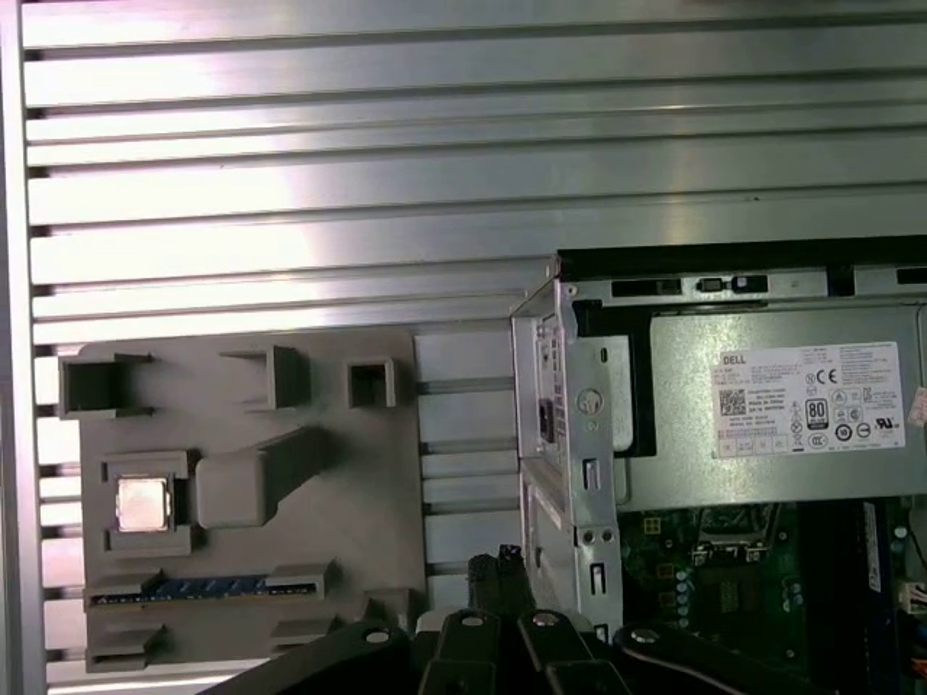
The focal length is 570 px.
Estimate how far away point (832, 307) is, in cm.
22.8
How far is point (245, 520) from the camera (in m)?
0.233
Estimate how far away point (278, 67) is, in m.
0.389
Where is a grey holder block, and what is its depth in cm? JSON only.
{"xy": [242, 485], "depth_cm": 23.4}
